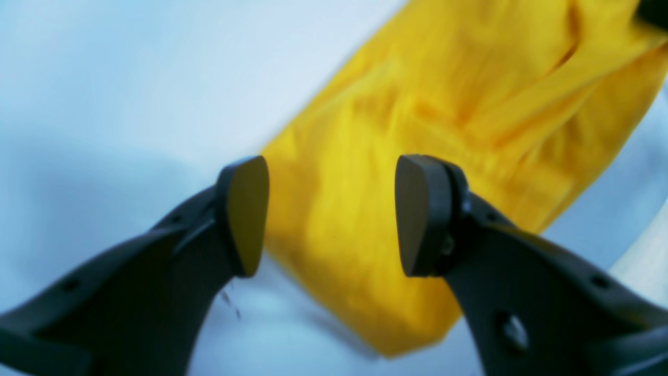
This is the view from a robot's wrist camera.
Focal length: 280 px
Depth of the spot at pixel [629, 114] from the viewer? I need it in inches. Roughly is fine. Approx. 9 in
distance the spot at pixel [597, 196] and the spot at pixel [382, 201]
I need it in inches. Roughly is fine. Approx. 7 in
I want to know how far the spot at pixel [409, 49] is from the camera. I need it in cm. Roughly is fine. Approx. 22 cm
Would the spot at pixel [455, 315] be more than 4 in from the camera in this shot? Yes
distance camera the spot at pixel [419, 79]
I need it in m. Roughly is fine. Approx. 0.23 m
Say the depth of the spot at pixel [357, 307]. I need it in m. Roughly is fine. Approx. 0.22 m
